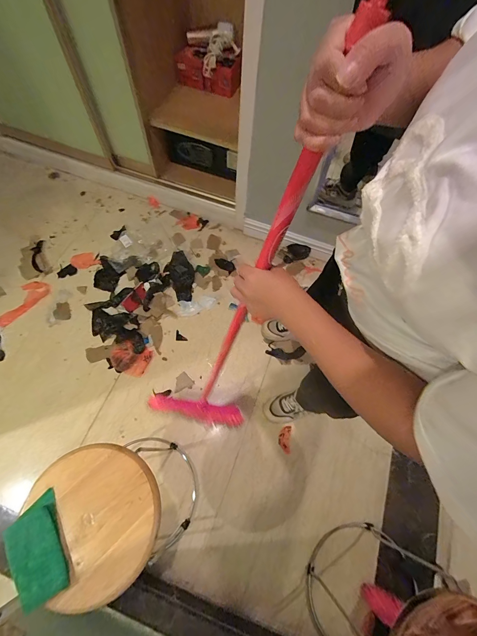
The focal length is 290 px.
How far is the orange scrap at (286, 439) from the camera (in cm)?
105.7
